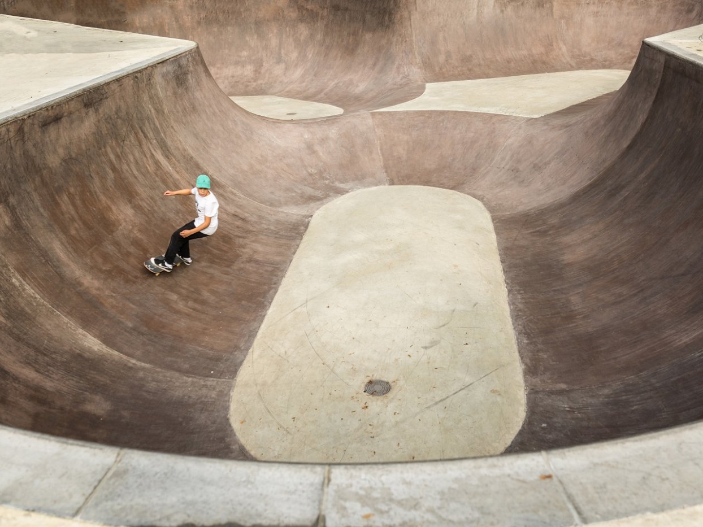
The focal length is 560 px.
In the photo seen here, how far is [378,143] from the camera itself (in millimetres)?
11076

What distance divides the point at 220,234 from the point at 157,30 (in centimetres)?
1111

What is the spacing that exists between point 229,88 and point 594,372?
13506 mm

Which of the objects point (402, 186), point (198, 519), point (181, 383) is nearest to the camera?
point (198, 519)

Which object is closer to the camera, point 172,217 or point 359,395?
point 359,395

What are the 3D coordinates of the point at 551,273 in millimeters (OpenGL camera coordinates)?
(2436, -124, -6714)

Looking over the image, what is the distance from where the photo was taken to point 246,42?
16.1m

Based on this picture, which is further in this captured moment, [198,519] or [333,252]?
[333,252]

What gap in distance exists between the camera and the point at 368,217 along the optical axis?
8355mm

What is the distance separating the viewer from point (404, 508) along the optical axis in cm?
218

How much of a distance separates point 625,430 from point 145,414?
3.68 metres

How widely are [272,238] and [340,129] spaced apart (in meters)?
4.20

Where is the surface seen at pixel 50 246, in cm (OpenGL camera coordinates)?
(-282, 16, -526)

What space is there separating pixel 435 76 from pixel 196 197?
32.7 feet

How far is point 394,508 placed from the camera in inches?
85.8

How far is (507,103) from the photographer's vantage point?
39.5ft

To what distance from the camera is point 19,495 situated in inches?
87.7

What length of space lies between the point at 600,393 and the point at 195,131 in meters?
6.81

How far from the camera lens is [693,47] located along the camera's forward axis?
25.4 feet

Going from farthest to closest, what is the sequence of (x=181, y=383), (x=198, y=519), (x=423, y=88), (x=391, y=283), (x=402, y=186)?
(x=423, y=88) > (x=402, y=186) > (x=391, y=283) > (x=181, y=383) > (x=198, y=519)

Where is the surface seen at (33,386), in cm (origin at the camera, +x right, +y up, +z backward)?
(-225, -87, -400)

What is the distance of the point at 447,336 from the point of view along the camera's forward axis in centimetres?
568

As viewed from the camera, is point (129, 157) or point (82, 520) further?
point (129, 157)
